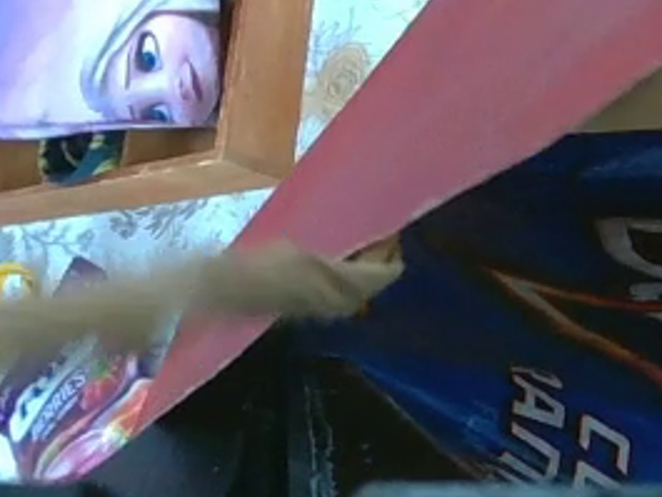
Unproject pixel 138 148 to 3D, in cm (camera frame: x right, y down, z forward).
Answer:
(-10.8, -5.6, 54.4)

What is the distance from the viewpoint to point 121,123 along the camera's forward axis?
0.513 m

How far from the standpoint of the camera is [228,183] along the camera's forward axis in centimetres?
51.6

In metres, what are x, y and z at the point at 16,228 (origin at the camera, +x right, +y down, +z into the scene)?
(-0.231, -0.015, 0.710)

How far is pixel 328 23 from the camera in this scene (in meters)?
0.514

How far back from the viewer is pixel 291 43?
1.675 feet

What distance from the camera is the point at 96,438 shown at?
537 mm

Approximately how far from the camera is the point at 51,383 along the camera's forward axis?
0.578 m

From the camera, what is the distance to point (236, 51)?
485 millimetres

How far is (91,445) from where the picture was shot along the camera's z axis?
0.538 metres

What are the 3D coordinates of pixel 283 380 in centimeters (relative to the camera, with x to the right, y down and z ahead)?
(-0.5, 1.5, 11.0)

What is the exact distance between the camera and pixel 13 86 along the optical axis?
57.2 cm
